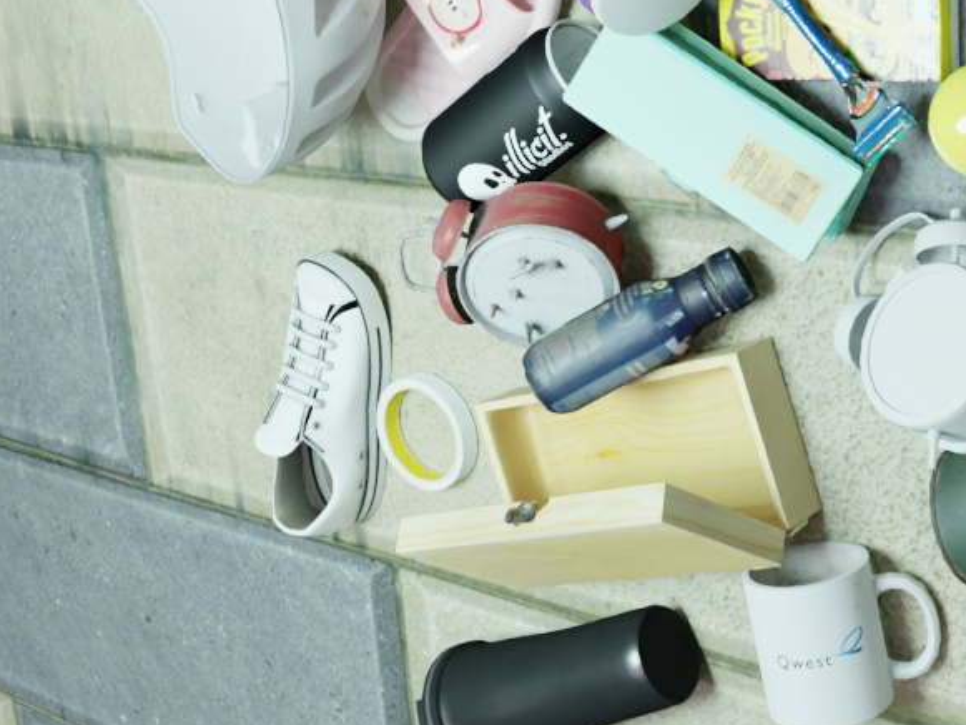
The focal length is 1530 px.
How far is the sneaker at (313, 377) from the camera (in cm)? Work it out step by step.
Edge pixels: (331, 252), (313, 536)
Actual span parallel to the image plane ≈ 23.1 cm
Span in pixels = sqrt((331 - 313)^2 + (536 - 252)^2) = 285 px
Depth = focal length * actual span / span in pixels = 1530 * 23.1 / 285 = 124.0 cm
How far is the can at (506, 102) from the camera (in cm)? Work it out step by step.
Edge pixels: (425, 172), (597, 34)
Actual span parallel to the image plane ≈ 14.9 cm
Span in pixels = sqrt((597 - 425)^2 + (172 - 34)^2) = 221 px
Depth = focal length * actual span / span in pixels = 1530 * 14.9 / 221 = 103.2 cm
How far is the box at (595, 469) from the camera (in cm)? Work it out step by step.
Edge pixels: (395, 546), (808, 455)
Actual span parallel to the image plane ≈ 29.0 cm
Span in pixels = sqrt((808 - 395)^2 + (546 - 455)^2) = 423 px
Depth = focal length * actual span / span in pixels = 1530 * 29.0 / 423 = 104.9 cm
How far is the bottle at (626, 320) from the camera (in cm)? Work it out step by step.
Edge pixels: (530, 386), (750, 274)
Actual span parallel to the image plane ≈ 16.2 cm
Span in pixels = sqrt((750 - 530)^2 + (386 - 274)^2) = 247 px
Depth = focal length * actual span / span in pixels = 1530 * 16.2 / 247 = 100.3 cm
